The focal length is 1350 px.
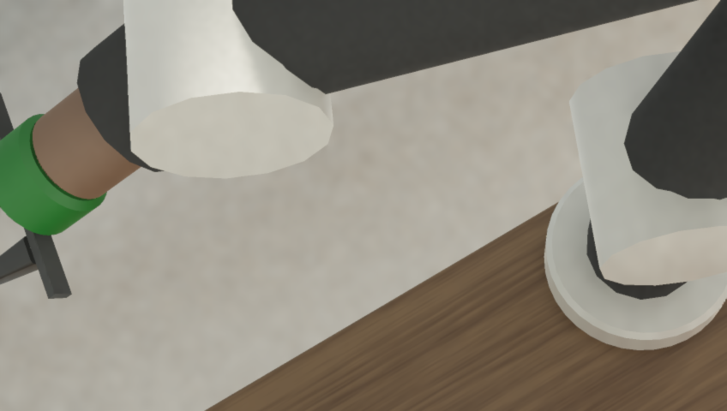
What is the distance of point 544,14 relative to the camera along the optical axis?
0.585 metres

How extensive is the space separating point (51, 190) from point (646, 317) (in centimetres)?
42.1

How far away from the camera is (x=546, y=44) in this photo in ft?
4.202

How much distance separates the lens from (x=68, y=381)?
4.419ft

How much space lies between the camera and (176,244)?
121.0 centimetres

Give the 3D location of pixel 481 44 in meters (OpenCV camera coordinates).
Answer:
(0.053, -0.073, 0.610)

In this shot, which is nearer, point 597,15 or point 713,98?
point 597,15

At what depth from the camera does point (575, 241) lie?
95.2cm

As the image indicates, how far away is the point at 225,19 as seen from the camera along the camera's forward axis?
2.111 feet

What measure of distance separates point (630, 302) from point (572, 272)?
4.5 centimetres

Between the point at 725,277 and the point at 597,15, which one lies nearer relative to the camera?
the point at 597,15

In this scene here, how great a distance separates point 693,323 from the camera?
92.6 cm

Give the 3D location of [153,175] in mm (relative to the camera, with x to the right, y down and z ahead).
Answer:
(-167, -24, 1077)

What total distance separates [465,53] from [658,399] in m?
0.413

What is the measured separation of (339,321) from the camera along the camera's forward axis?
1658mm

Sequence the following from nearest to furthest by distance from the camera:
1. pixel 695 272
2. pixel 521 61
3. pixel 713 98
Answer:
pixel 713 98 < pixel 695 272 < pixel 521 61

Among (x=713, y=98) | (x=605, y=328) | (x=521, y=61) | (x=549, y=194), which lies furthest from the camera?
(x=549, y=194)

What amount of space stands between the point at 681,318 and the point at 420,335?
184 millimetres

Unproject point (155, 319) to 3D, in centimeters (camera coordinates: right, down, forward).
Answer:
(-20.5, 11.3, 133.4)

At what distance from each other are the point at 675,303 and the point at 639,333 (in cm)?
3.3

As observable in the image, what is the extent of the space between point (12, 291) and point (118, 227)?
0.102 meters

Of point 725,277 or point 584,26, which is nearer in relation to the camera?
point 584,26

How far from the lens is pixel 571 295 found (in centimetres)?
93.8
